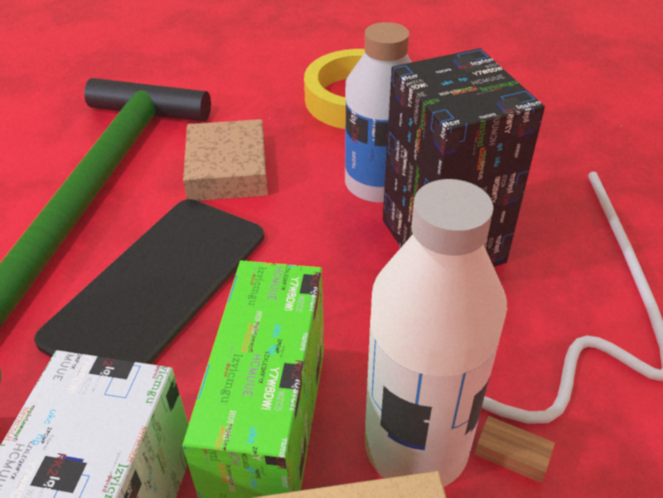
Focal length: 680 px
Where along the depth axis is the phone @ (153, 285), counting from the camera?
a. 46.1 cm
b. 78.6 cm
a
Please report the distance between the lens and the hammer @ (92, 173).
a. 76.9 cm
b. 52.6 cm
b
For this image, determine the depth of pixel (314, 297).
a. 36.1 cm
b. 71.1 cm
a
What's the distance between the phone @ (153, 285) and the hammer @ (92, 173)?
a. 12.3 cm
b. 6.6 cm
a
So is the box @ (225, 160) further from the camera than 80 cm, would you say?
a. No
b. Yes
a
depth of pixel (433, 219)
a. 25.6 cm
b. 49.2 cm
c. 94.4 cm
a
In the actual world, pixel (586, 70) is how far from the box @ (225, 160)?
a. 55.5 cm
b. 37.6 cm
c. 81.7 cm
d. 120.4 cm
b
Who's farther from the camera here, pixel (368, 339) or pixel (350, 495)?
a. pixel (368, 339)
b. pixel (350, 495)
a
